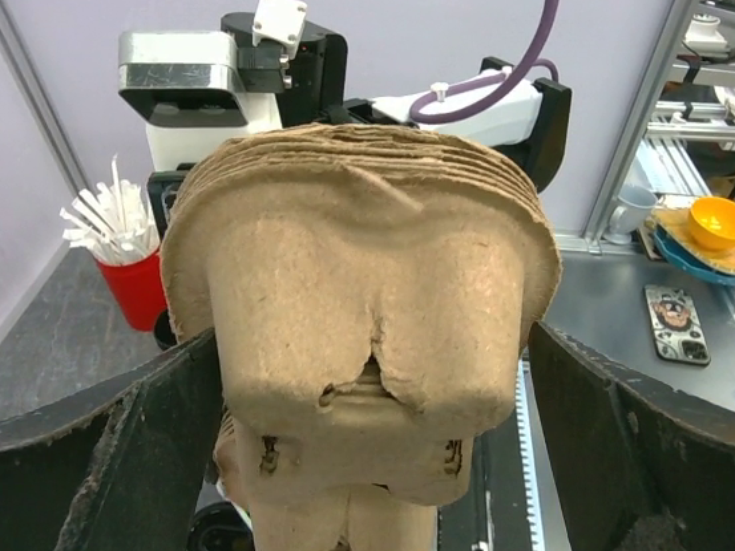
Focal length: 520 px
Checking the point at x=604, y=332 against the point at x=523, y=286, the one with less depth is the point at x=523, y=286.
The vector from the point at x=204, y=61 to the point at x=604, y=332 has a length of 0.828 m.
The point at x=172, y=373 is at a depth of 0.110 m.
